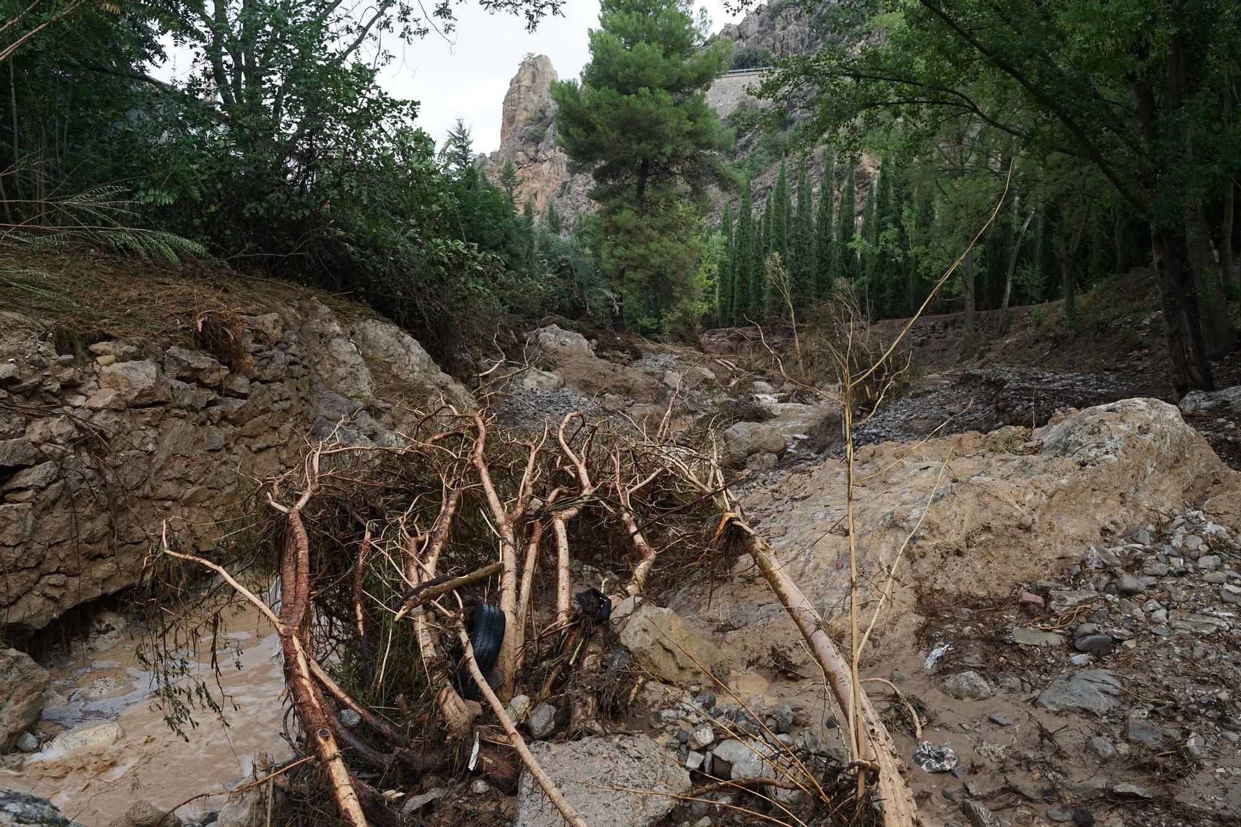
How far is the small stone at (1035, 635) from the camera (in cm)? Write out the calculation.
Endpoints: (1005, 634), (1062, 641)
Physical size ≈ 24.5 cm
Size in the image = sqrt((1062 - 1005)^2 + (641 - 634)^2) = 57 px
Focal length ≈ 680 px
Depth = focal length * physical size / size in the image = 680 * 24.5 / 57 = 292.3 cm
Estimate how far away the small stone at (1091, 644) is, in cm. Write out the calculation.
Endpoints: (1073, 644), (1112, 644)
Physical size ≈ 15.7 cm
Size in the image = 1112 - 1073 = 39 px
Depth = focal length * physical size / size in the image = 680 * 15.7 / 39 = 273.7 cm
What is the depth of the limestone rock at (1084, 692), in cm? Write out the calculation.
Endpoints: (1039, 696), (1120, 703)
Physical size ≈ 30.0 cm
Size in the image = sqrt((1120 - 1039)^2 + (703 - 696)^2) = 81 px
Depth = focal length * physical size / size in the image = 680 * 30.0 / 81 = 251.9 cm
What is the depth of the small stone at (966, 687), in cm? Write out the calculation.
Endpoints: (944, 685), (992, 689)
Physical size ≈ 19.1 cm
Size in the image = sqrt((992 - 944)^2 + (689 - 685)^2) = 48 px
Depth = focal length * physical size / size in the image = 680 * 19.1 / 48 = 270.6 cm
